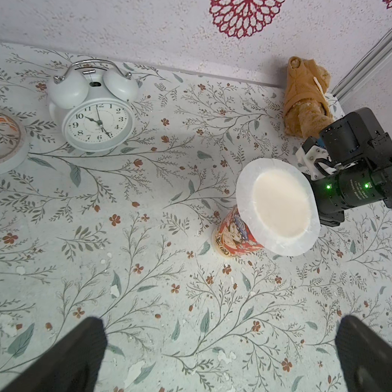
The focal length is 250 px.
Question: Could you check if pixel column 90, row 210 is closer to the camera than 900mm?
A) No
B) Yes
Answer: B)

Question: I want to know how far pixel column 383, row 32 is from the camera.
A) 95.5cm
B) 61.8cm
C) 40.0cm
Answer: B)

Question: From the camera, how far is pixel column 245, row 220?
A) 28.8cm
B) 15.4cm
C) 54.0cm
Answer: A)

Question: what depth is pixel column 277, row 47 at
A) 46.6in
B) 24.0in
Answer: B)

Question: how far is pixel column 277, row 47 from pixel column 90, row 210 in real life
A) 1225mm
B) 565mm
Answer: B)

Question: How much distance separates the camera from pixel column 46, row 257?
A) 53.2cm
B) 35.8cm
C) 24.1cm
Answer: B)

